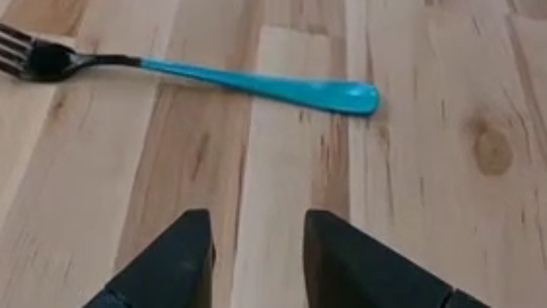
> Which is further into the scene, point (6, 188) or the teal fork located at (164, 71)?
the teal fork located at (164, 71)
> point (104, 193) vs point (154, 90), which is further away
point (154, 90)
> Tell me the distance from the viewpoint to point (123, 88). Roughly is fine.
11 inches
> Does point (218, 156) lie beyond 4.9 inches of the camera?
yes
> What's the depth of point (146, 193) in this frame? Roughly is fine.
10 inches
